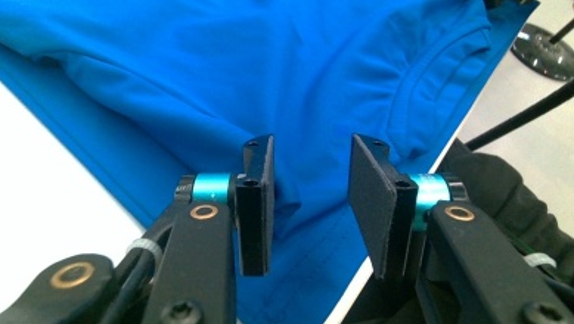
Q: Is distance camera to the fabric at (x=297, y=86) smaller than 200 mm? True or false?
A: True.
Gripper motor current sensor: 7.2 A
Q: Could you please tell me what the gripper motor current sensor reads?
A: The gripper motor current sensor reads 7.2 A.
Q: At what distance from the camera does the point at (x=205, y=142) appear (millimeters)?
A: 126 mm.
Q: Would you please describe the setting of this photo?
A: Crumpled blue fabric is spread over a white surface, with a pale floor visible beyond it.
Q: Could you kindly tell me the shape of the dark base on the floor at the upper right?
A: Round, like a disc
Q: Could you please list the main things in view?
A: Blue fabric, black gripper jaws, white surface, dark stand base
